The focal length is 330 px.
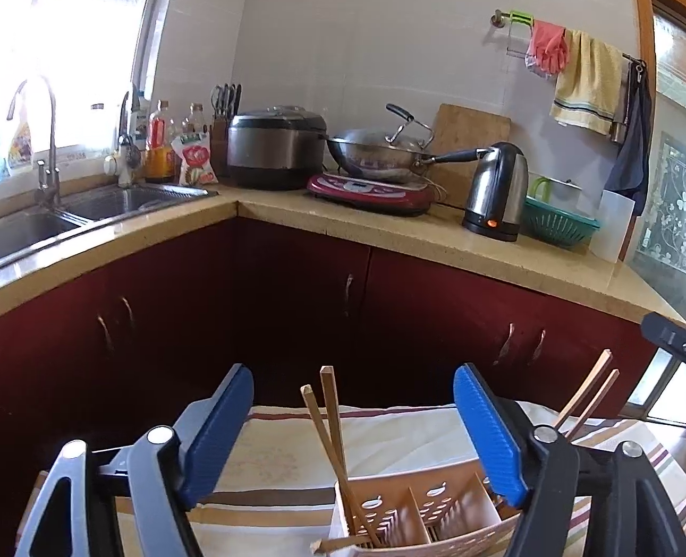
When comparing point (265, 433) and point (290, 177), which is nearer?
point (265, 433)

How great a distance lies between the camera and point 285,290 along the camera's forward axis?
0.812m

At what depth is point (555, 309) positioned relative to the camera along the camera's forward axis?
1.863ft

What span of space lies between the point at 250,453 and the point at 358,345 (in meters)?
0.441

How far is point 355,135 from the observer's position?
80.5cm

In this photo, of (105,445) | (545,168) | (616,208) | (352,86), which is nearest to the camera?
(105,445)

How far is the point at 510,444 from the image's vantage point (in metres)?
0.068

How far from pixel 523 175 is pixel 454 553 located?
0.767 meters

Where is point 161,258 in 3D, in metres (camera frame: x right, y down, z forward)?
(-0.364, -0.041, 0.583)

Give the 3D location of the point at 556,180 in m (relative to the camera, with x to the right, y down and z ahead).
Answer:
(0.624, -0.292, 0.783)

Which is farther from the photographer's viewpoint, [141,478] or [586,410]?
[586,410]

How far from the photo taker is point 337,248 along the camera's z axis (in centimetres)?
71.7

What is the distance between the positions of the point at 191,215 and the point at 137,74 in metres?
0.890

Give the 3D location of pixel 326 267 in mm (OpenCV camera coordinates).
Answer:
(-37, -26, 745)

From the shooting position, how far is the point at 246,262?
825mm

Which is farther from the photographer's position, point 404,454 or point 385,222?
point 385,222

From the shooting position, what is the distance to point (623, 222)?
2.335 ft

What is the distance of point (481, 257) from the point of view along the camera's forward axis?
1.940ft

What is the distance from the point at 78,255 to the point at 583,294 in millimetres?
906

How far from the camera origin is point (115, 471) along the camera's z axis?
0.190 ft

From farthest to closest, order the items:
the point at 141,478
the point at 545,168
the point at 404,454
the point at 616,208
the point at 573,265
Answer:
1. the point at 545,168
2. the point at 616,208
3. the point at 573,265
4. the point at 404,454
5. the point at 141,478

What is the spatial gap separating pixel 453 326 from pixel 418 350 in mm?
103

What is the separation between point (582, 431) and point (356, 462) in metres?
0.406
